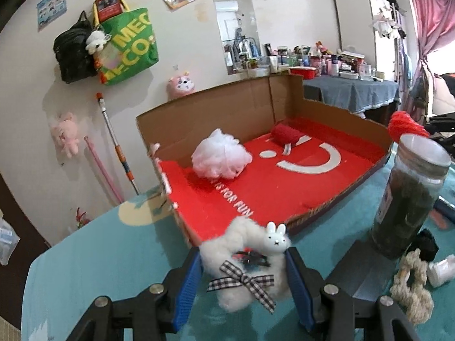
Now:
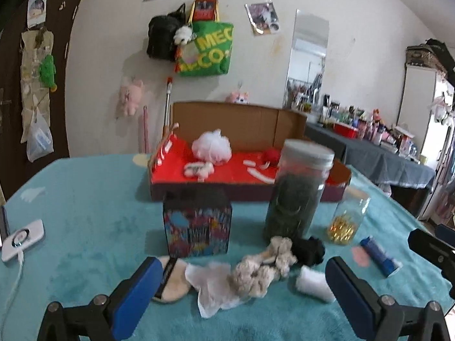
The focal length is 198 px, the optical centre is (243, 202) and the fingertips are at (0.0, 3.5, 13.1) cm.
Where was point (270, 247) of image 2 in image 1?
[404, 266]
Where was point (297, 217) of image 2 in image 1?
[419, 225]
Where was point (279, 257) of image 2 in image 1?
[421, 271]
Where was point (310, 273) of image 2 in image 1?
[440, 269]
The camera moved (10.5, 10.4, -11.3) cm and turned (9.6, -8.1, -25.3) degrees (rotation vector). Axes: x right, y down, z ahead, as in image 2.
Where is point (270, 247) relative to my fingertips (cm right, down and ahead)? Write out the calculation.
In image 1: (404, 266)
Lens distortion: too large to triangulate
Depth by eye ≈ 21.4 cm
Right of the camera ≈ 3.0 cm
Down from the camera ≈ 5.1 cm
Offset = (right, down, depth) − fingertips = (3.0, 5.1, 21.4) − (0.0, 3.5, 13.1) = (3.0, 1.6, 8.3) cm
Between the fingers? no
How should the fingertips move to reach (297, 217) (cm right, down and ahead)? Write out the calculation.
In image 1: (419, 225)
Lens distortion: too large to triangulate
Depth by eye ≈ 21.3 cm
Right of the camera ≈ 6.0 cm
Down from the camera ≈ 1.7 cm
Offset = (right, down, depth) − fingertips = (6.0, 1.7, 21.3) − (0.0, 3.5, 13.1) = (6.0, -1.8, 8.2) cm
Between the fingers? no
